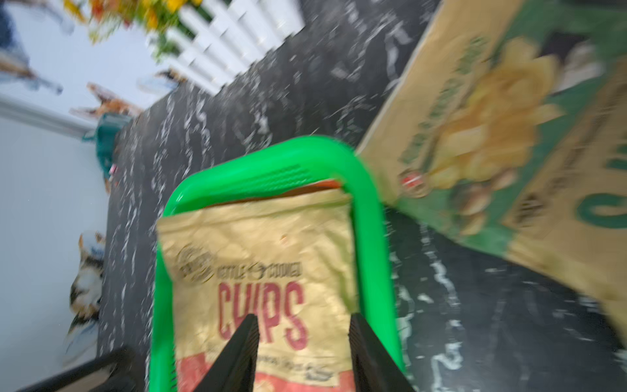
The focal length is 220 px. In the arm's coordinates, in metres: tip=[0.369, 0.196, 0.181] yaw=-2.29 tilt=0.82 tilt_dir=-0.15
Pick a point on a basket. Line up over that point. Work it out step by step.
Basket: pixel (308, 159)
Where the gripper would land: (305, 323)
Error right in the image ≈ -0.041 m
Error up in the image ≈ 0.101 m
Image right, in the arm's axes = (cos(yaw), sin(yaw)) = (cos(-2.29), sin(-2.29)) = (-0.659, -0.752)
Image up, in the arm's axes = (-sin(yaw), cos(yaw)) = (0.752, -0.659)
Move = error right × image right + error up × image up = -0.041 × (-0.659, -0.752) + 0.101 × (0.752, -0.659) = (0.103, -0.036) m
New position = tip + move = (0.369, 0.196) + (0.103, -0.036) = (0.472, 0.160) m
Distance to move = √(0.103² + (-0.036)²) = 0.109 m
Lined up before the move (within 0.02 m)? 0.109 ≥ 0.02, so no
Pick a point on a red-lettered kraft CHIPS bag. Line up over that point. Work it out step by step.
Red-lettered kraft CHIPS bag: pixel (262, 257)
Where the gripper would land: (305, 323)
Error right in the image ≈ -0.107 m
Error up in the image ≈ 0.019 m
Image right, in the arm's axes = (cos(yaw), sin(yaw)) = (cos(-2.29), sin(-2.29)) = (-0.659, -0.752)
Image up, in the arm's axes = (-sin(yaw), cos(yaw)) = (0.752, -0.659)
Move = error right × image right + error up × image up = -0.107 × (-0.659, -0.752) + 0.019 × (0.752, -0.659) = (0.085, 0.068) m
New position = tip + move = (0.369, 0.196) + (0.085, 0.068) = (0.454, 0.264) m
Distance to move = √(0.085² + 0.068²) = 0.109 m
Lined up before the move (within 0.02 m)? 0.109 ≥ 0.02, so no
